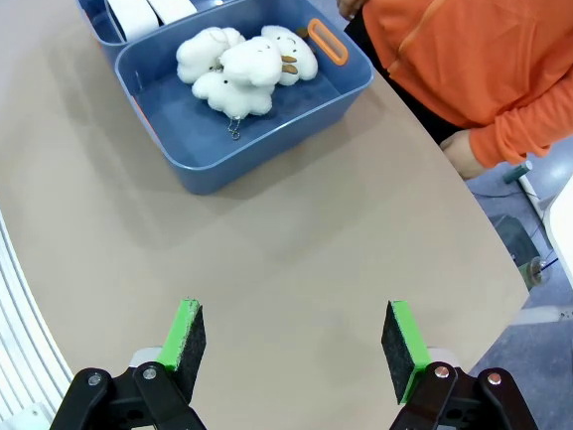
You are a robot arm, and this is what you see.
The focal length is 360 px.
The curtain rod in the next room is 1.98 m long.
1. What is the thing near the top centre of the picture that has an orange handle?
It is a blue plastic bin with white plush toys inside.
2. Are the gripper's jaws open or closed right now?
Open, with a wide gap
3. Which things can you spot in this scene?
Blue bins, white plush toys, a beige table, a person in orange, black and green grippers
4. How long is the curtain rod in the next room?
The curtain rod in the next room is 1.98 m long.
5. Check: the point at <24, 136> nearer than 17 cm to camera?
no
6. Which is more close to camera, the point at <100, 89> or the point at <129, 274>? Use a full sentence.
Of the point at <100, 89> and the point at <129, 274>, the lower depth value goes to the point at <129, 274>.
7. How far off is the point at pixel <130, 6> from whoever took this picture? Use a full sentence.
Seen from the camera, the point at pixel <130, 6> lies at a depth of 41 cm.
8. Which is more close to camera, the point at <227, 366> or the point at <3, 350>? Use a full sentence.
Between the point at <227, 366> and the point at <3, 350>, the one closer to the camera is the point at <227, 366>.
